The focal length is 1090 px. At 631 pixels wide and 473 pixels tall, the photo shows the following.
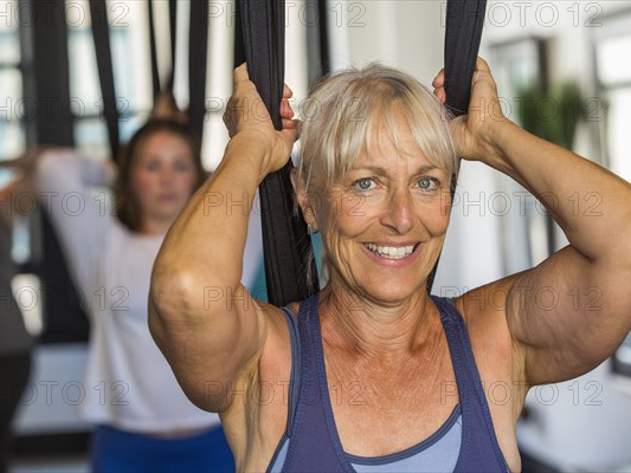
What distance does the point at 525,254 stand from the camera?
5004 millimetres

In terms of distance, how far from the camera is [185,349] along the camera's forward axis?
1.42m

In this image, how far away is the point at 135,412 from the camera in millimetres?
2765

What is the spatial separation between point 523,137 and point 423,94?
16 cm

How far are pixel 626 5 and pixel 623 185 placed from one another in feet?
8.71

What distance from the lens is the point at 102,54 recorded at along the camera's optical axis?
8.71ft

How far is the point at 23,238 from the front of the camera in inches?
230

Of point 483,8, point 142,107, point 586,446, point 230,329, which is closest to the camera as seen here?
point 230,329

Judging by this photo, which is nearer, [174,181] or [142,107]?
[174,181]

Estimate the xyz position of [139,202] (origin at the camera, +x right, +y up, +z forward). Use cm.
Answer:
(-50, 9, 307)

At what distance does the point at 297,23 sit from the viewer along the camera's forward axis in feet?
17.8

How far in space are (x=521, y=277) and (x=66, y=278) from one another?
4.54m

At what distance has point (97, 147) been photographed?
226 inches

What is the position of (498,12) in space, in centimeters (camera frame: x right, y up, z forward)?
(86, 105, 513)

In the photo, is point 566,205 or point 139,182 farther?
point 139,182

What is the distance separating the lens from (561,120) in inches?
173

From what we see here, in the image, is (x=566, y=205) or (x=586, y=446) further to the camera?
(x=586, y=446)

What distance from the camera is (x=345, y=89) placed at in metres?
1.64

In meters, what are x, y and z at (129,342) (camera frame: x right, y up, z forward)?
(-0.49, -0.28, 2.89)

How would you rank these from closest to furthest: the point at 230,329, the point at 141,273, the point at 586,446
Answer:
the point at 230,329, the point at 141,273, the point at 586,446

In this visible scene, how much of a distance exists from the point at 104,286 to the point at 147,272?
124 millimetres

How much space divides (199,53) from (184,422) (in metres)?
0.93

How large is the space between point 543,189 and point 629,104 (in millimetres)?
2657
